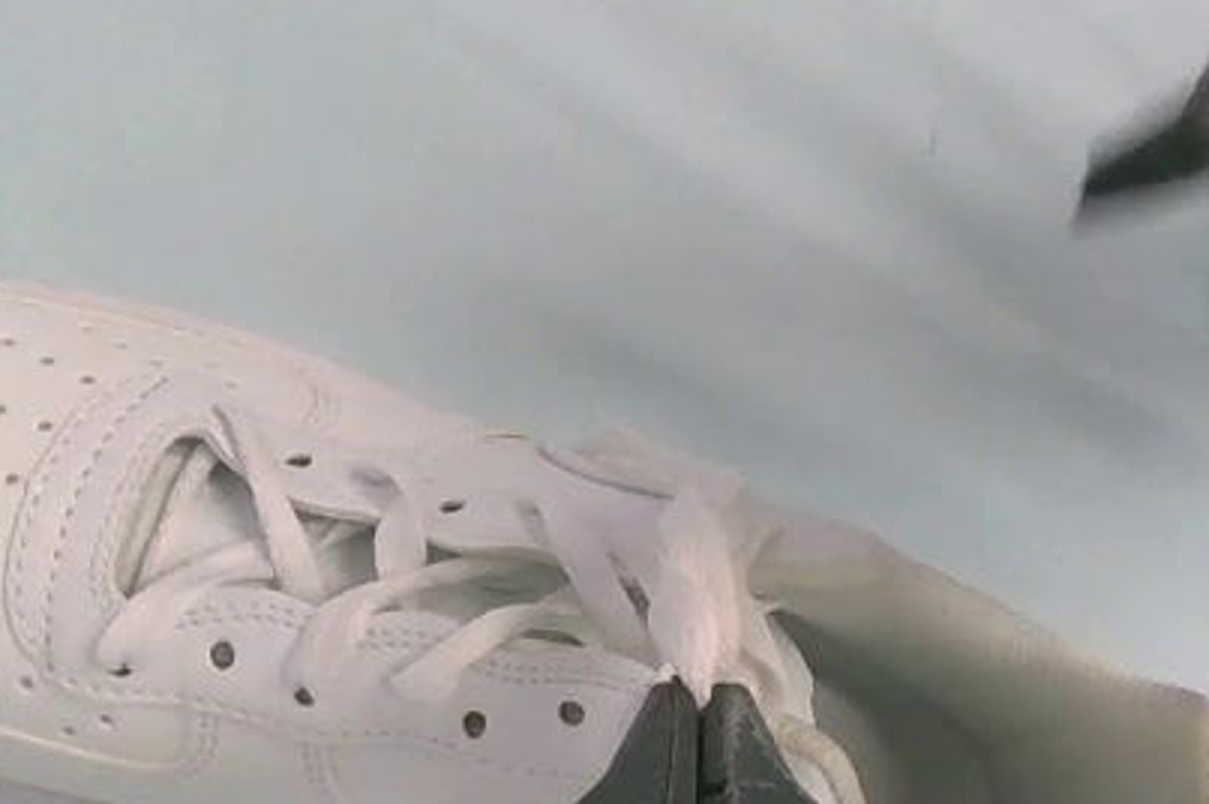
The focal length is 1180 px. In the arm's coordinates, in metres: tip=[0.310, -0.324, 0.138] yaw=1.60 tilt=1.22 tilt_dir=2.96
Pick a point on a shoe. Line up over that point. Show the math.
Shoe: at (106, 565)
Going straight down, the gripper lands at: (427, 802)
Offset right in the image ≈ -0.068 m
Offset up in the image ≈ 0.025 m
Image right, in the arm's axes = (cos(yaw), sin(yaw)) = (cos(1.60), sin(1.60)) = (-0.029, 1.000)
Image up, in the arm's axes = (-sin(yaw), cos(yaw)) = (-1.000, -0.029)
Move = offset right × image right + offset up × image up = -0.068 × (-0.029, 1.000) + 0.025 × (-1.000, -0.029) = (-0.023, -0.069) m
Goal = tip + move = (0.310, -0.324) + (-0.023, -0.069) = (0.287, -0.393) m
Distance to move = √((-0.023)² + (-0.069)²) = 0.073 m
Lined up before moving (within 0.02 m)? 0.073 ≥ 0.02, so no
